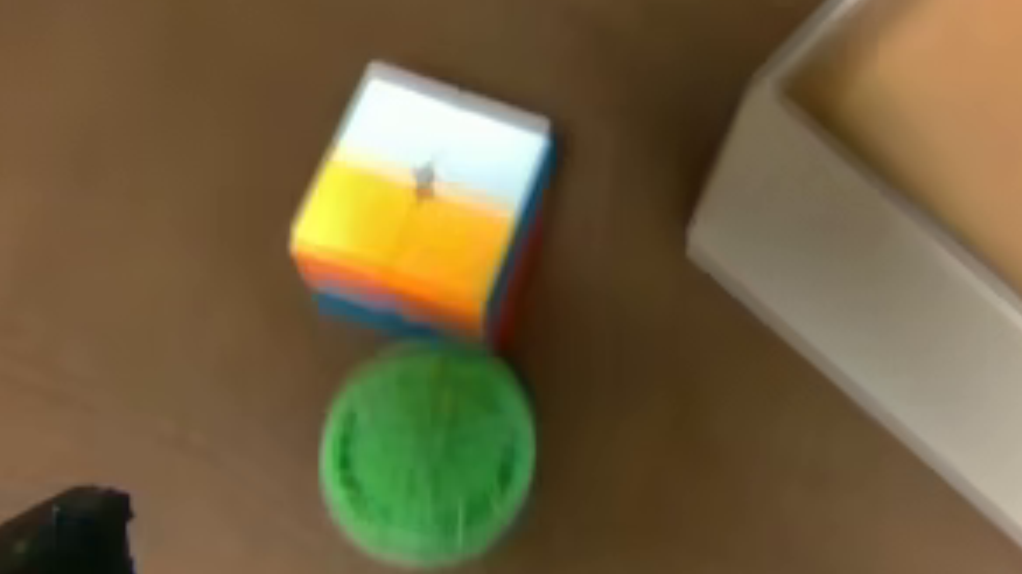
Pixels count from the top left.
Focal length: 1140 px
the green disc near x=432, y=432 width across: 2.0in.
